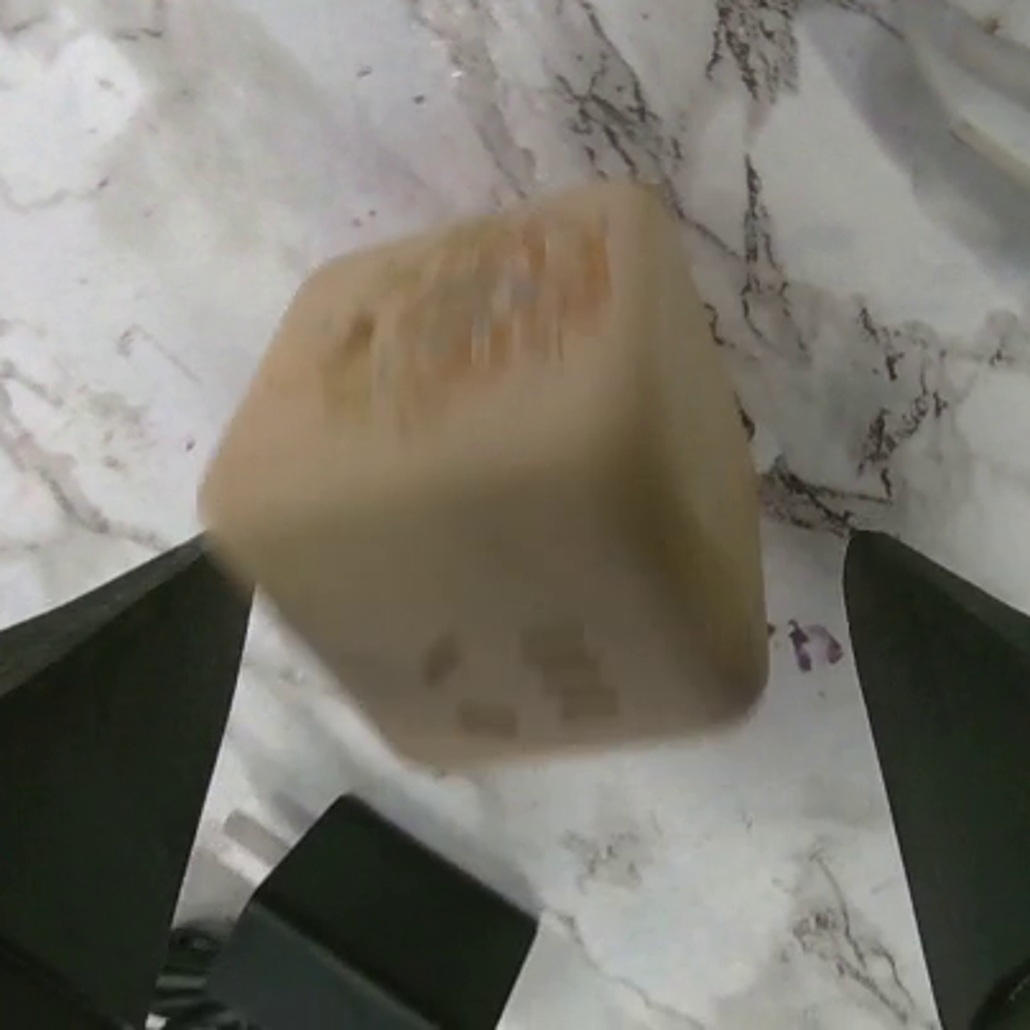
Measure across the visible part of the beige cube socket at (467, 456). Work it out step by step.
Physical size ≈ 7.4 cm
Endpoints: (404, 235), (553, 752)
Apparent size = √((553 − 404)² + (752 − 235)²) = 538 px
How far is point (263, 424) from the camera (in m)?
0.122
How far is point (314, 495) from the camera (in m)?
0.111
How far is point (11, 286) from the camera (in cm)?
20.0
